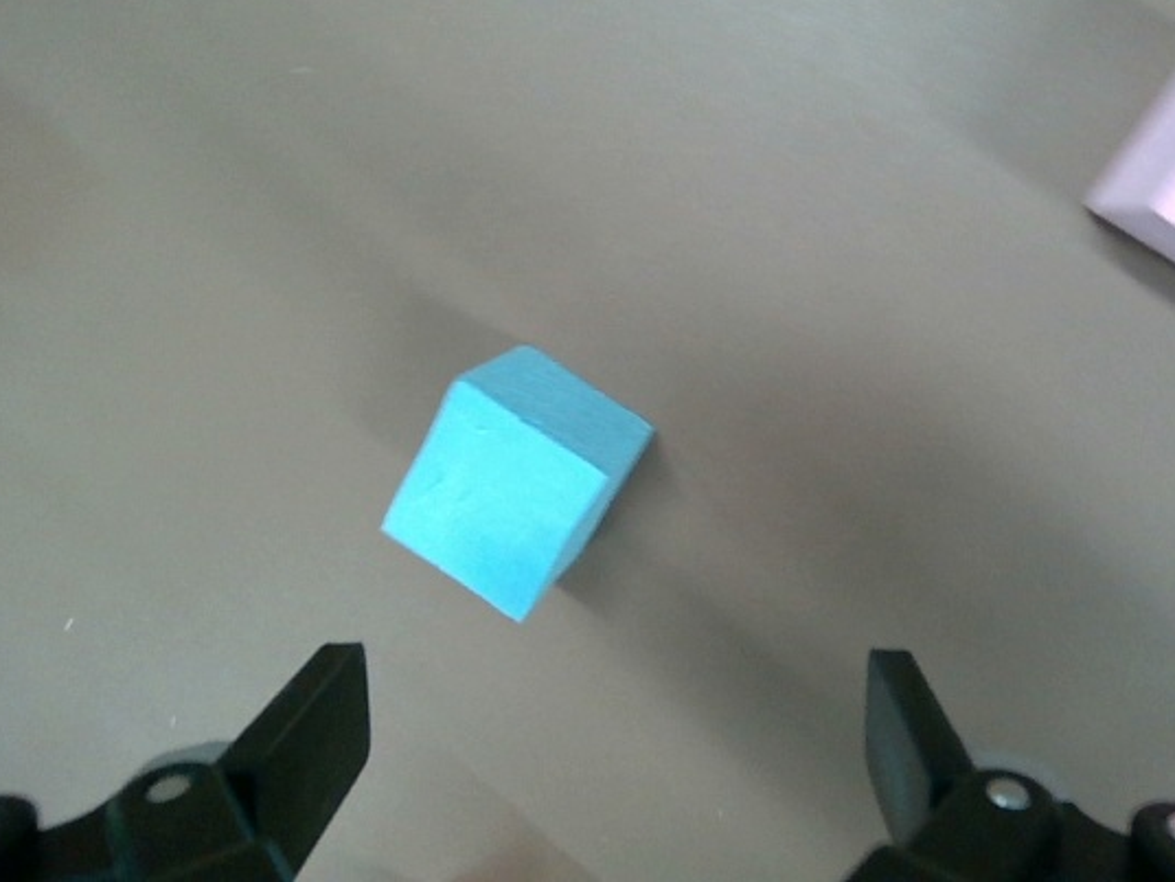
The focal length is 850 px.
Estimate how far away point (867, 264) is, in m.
0.296
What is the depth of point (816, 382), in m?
0.307
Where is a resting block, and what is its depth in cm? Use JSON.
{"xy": [527, 455], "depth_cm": 27.1}
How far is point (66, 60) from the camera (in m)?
0.348
